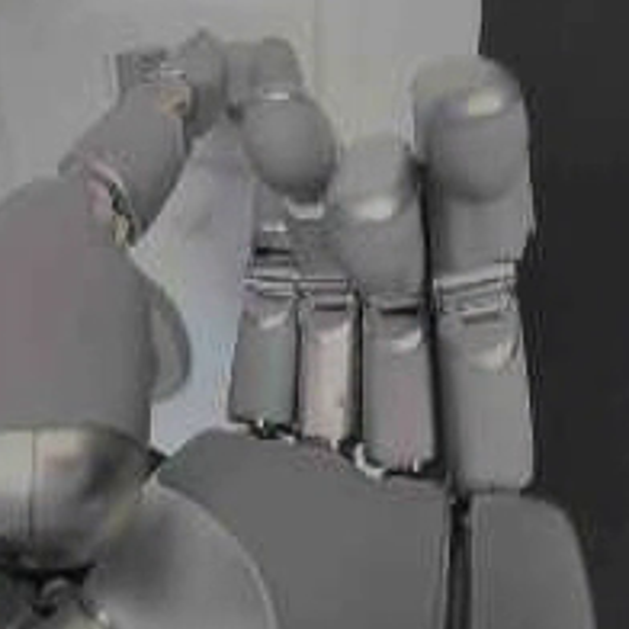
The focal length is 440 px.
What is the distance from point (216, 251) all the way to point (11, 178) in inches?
5.42

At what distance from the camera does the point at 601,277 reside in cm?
14.5

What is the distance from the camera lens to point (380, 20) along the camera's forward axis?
0.125 meters

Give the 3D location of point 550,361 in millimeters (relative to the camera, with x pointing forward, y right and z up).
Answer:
(167, 95, -19)

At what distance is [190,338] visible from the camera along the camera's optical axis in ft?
0.686

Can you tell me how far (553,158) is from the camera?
5.20 inches

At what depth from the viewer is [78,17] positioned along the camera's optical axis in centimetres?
14.3

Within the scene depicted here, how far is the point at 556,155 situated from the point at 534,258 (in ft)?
0.102

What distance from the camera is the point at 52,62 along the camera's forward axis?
159 millimetres

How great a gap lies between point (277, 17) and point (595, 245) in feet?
0.419

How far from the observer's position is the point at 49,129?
0.177m

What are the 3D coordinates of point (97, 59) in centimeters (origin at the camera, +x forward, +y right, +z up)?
(14.8, -8.8, 8.3)

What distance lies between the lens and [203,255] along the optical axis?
0.602ft

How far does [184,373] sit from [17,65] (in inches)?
6.16

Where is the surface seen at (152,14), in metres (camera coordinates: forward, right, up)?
(0.133, -0.058, 0.087)

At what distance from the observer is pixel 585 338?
0.158 meters
